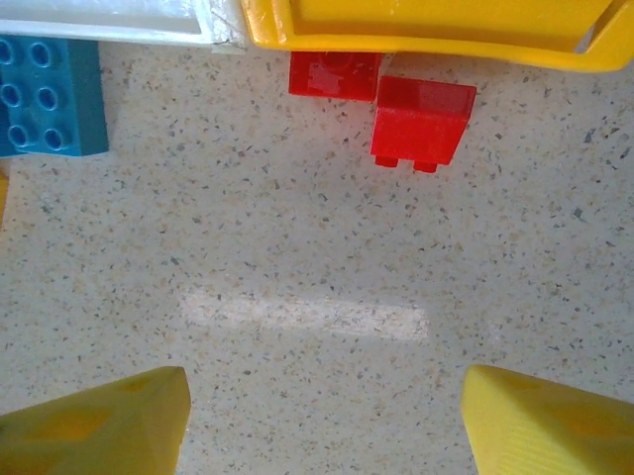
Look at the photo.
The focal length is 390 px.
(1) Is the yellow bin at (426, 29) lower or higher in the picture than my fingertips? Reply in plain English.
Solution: In the picture, the yellow bin at (426, 29) appears higher than the fingertips.
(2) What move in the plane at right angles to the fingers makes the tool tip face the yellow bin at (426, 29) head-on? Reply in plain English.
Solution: I'd say 1.3in right and 3.1in up.
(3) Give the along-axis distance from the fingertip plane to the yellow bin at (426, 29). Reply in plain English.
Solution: 2.7in more.
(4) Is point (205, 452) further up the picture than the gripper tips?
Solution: No.
